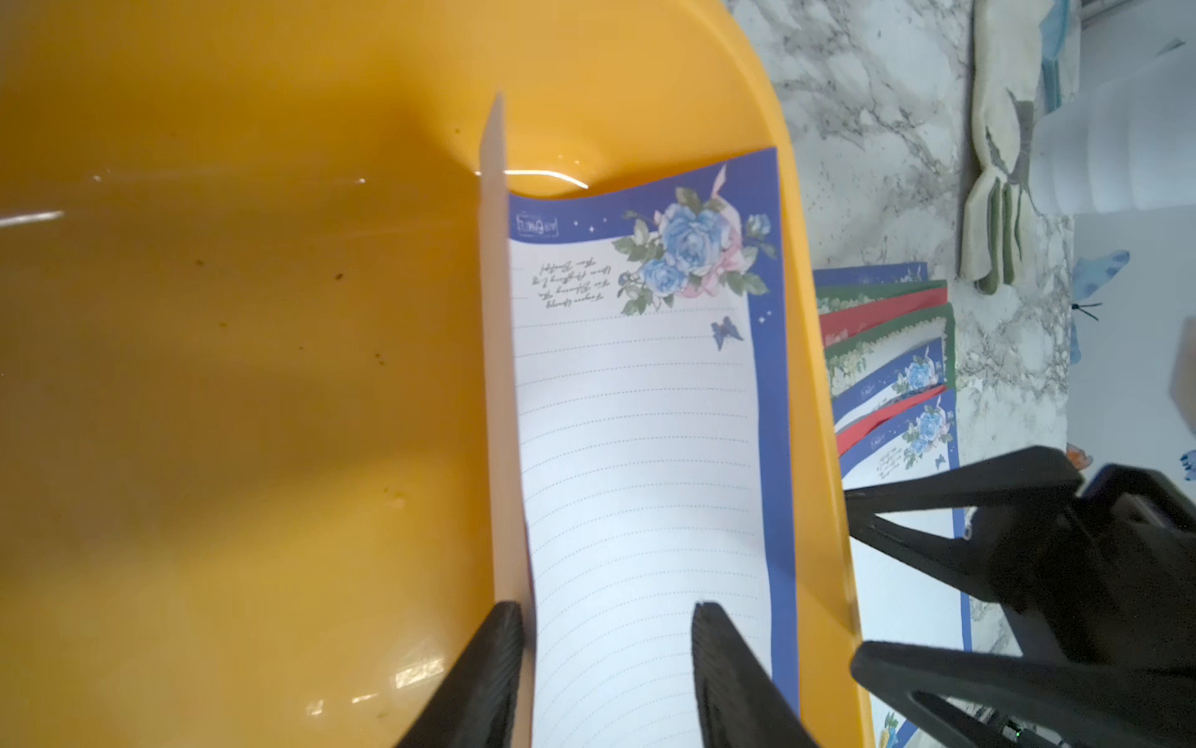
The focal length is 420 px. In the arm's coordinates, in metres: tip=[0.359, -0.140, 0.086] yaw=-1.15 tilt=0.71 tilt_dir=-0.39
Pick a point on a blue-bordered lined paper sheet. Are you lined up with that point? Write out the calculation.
Blue-bordered lined paper sheet: pixel (645, 271)
Where the gripper would land if lowered straight down: (509, 532)
Offset right in the picture ≈ 0.038 m
Offset up in the picture ≈ 0.086 m
Picture right, in the arm's axes = (cos(yaw), sin(yaw)) = (cos(-1.15), sin(-1.15)) = (0.408, -0.913)
Picture up, in the arm's axes = (-sin(yaw), cos(yaw)) = (0.913, 0.408)
Move = offset right * picture right + offset up * picture up = 0.038 * (0.408, -0.913) + 0.086 * (0.913, 0.408) = (0.094, 0.000) m
Target = tip + move = (0.359, -0.140) + (0.094, 0.000) = (0.453, -0.140) m
Length of the move = sqrt(0.094^2 + 0.000^2) = 0.094 m
Lined up (within 0.02 m)? 0.094 >= 0.02, so no
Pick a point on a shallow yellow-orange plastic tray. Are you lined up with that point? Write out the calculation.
Shallow yellow-orange plastic tray: pixel (246, 518)
Where the gripper would land if lowered straight down: (509, 532)
Offset right in the picture ≈ -0.073 m
Offset up in the picture ≈ 0.016 m
Picture right, in the arm's axes = (cos(yaw), sin(yaw)) = (cos(-1.15), sin(-1.15)) = (0.408, -0.913)
Picture up, in the arm's axes = (-sin(yaw), cos(yaw)) = (0.913, 0.408)
Move = offset right * picture right + offset up * picture up = -0.073 * (0.408, -0.913) + 0.016 * (0.913, 0.408) = (-0.015, 0.073) m
Target = tip + move = (0.359, -0.140) + (-0.015, 0.073) = (0.344, -0.067) m
Length of the move = sqrt((-0.015)^2 + 0.073^2) = 0.075 m
Lined up (within 0.02 m)? 0.075 >= 0.02, so no
